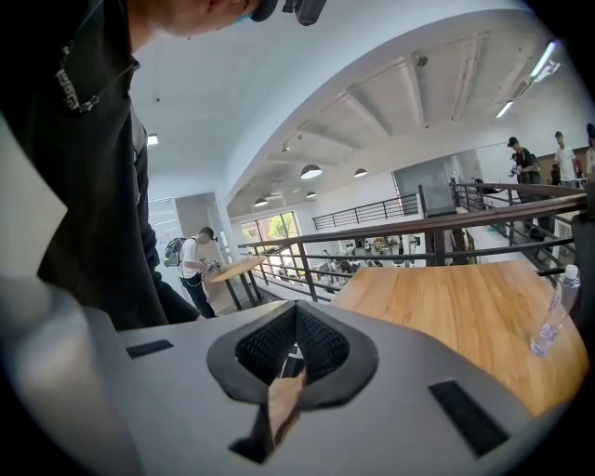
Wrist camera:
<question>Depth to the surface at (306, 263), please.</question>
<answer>61.5 in</answer>
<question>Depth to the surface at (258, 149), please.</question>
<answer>58.0 in</answer>
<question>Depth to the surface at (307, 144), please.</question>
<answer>168.4 in</answer>
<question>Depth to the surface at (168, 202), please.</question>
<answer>83.4 in</answer>
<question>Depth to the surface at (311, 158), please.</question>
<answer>205.9 in</answer>
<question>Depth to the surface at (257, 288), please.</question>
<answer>88.1 in</answer>
